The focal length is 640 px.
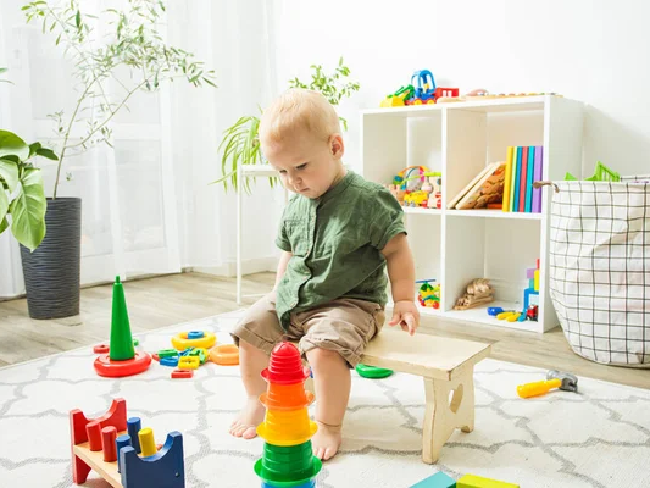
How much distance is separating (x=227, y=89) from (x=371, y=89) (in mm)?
794

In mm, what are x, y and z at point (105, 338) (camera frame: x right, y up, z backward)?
(-736, -317, -2121)

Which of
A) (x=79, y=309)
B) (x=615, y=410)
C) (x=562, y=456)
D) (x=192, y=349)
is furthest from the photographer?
(x=79, y=309)

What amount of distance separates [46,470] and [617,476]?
41.6 inches

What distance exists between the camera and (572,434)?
135 centimetres

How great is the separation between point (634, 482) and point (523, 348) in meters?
0.88

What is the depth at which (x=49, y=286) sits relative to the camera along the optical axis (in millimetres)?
2343

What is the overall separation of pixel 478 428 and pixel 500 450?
0.11m

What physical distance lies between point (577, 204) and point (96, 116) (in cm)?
201

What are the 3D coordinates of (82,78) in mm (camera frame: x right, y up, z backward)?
(-1027, 699, -2673)

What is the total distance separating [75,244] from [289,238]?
1269mm

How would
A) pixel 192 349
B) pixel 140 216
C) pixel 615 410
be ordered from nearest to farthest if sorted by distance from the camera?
pixel 615 410 → pixel 192 349 → pixel 140 216

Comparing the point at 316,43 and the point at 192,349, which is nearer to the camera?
the point at 192,349

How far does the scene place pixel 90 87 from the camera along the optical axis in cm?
270

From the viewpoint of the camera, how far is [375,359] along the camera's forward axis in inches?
49.1

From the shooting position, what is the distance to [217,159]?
326 cm

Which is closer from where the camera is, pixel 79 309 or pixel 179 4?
pixel 79 309

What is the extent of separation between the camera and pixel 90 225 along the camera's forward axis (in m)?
2.87

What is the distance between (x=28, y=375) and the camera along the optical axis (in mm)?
1737

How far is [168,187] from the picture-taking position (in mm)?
3070

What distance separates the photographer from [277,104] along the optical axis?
4.18 feet

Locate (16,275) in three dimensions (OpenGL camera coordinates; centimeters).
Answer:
(-130, -13, -265)

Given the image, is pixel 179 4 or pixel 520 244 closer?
pixel 520 244
